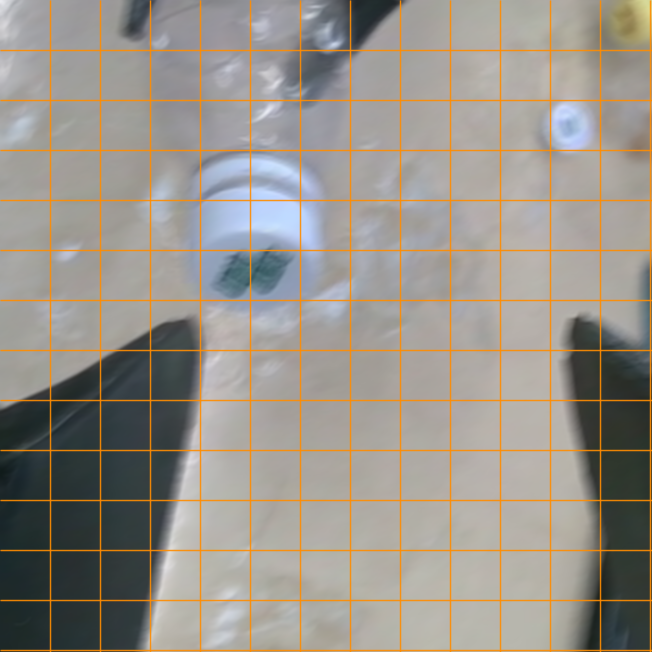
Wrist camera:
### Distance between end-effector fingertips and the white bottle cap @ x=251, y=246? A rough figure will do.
35 millimeters.

